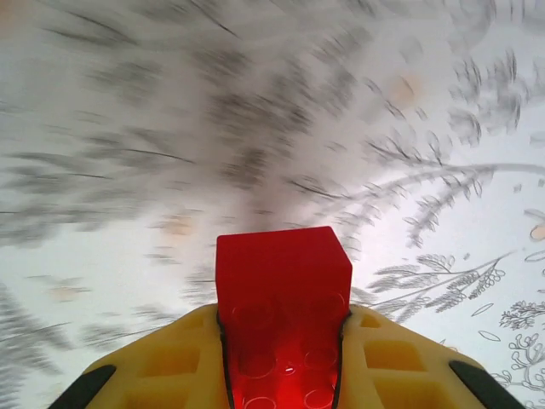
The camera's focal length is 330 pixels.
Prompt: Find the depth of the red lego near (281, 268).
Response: The camera is 7.7 cm from the red lego near (281, 268).

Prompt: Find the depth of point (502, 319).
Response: The camera is 15.8 cm from point (502, 319).

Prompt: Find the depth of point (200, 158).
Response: The camera is 12.3 cm from point (200, 158).

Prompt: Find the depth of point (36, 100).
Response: The camera is 11.3 cm from point (36, 100).

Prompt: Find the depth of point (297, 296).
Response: The camera is 7.7 cm from point (297, 296).

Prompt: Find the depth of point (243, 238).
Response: The camera is 9.1 cm from point (243, 238).

